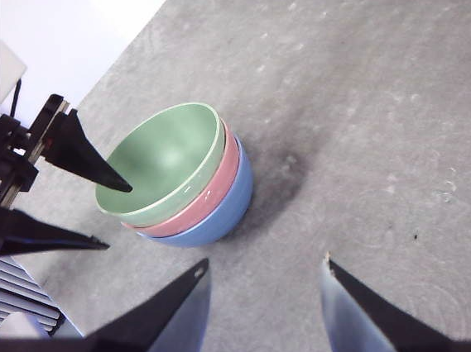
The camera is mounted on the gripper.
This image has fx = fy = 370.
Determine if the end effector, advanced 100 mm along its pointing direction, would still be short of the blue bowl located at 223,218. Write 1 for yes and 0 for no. 1
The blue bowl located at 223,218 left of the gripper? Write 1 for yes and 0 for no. 1
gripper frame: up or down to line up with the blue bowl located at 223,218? down
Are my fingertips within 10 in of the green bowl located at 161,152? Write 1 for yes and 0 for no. 0
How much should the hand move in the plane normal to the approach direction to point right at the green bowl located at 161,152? left: 125 mm; down: 40 mm
